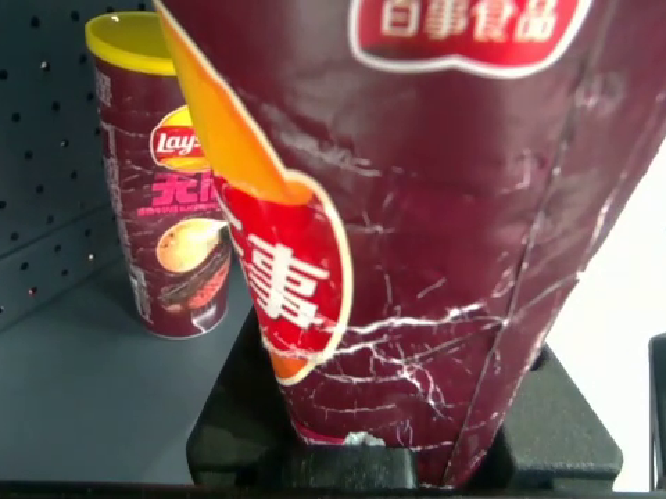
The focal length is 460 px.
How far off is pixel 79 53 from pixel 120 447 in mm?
254

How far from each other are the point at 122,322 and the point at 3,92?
167 millimetres

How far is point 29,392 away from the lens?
0.286 meters

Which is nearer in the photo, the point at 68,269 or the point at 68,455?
the point at 68,455

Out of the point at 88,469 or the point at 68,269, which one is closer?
the point at 88,469

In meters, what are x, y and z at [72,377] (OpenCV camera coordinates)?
(-0.169, 0.084, 0.299)

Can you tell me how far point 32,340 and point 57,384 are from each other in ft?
0.151

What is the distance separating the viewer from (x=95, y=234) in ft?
1.197

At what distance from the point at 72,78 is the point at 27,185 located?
0.255 feet

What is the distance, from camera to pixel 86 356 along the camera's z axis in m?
0.313

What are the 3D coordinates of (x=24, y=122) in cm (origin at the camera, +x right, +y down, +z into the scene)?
(-19.5, -8.0, 29.3)

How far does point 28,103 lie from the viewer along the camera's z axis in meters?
0.292

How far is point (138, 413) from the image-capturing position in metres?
0.285

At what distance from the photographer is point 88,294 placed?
35.8 centimetres

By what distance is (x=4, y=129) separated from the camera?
28.5cm

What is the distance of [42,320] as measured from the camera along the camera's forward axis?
332 millimetres

